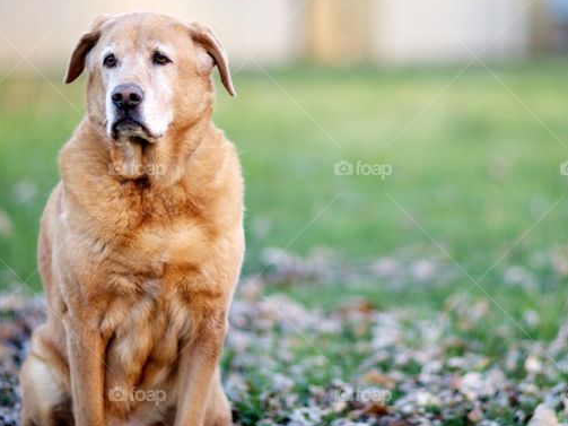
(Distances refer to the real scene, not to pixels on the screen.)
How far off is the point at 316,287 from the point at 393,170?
2796mm

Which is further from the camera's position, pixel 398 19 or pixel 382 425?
pixel 398 19

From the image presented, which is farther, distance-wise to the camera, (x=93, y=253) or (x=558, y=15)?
(x=558, y=15)

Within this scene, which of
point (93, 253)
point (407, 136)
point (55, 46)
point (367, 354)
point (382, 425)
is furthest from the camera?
point (55, 46)

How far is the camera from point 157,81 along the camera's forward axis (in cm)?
322

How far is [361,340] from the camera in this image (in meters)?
4.89

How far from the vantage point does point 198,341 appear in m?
3.32

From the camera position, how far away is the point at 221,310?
10.9ft

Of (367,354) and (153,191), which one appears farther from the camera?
(367,354)

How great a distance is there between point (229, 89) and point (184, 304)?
751 mm

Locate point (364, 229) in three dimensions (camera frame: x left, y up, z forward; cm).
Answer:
(-55, -12, 689)

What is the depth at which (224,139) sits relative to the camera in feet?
11.5

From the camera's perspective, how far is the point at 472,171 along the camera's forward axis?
8217mm

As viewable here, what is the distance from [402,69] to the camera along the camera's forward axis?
1306cm

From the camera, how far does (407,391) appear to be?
4192 millimetres

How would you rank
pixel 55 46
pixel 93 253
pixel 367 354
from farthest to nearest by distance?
pixel 55 46 > pixel 367 354 > pixel 93 253

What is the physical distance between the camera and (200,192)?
3321 mm

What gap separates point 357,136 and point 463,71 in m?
4.26

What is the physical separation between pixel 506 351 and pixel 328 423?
1.16 metres

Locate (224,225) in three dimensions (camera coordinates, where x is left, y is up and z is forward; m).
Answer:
(0.19, -0.04, 3.32)

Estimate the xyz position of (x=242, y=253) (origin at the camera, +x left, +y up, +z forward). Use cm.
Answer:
(14, -14, 344)

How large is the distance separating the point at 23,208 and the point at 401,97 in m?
5.21

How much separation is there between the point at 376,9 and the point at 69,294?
12.2 m
